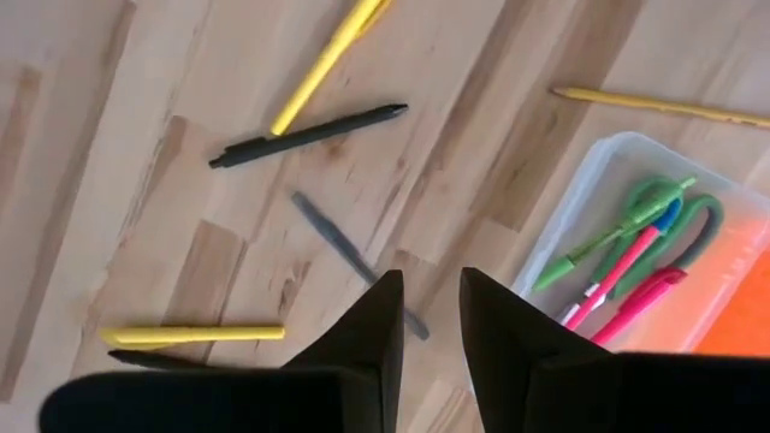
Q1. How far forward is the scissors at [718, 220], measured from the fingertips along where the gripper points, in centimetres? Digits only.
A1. 16.5

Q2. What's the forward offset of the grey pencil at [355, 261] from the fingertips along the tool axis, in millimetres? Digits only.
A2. 169

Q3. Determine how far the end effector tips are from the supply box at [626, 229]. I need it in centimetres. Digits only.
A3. 22.6

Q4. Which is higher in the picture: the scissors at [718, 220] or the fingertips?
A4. the scissors at [718, 220]

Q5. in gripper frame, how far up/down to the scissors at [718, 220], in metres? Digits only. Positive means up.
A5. -0.044

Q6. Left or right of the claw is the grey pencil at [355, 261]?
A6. left

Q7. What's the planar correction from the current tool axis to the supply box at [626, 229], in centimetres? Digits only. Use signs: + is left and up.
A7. -15.5, -4.8

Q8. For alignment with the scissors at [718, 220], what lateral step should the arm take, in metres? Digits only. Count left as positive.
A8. -0.226

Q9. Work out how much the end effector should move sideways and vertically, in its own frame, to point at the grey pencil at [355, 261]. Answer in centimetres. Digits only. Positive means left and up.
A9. 3.8, -7.9

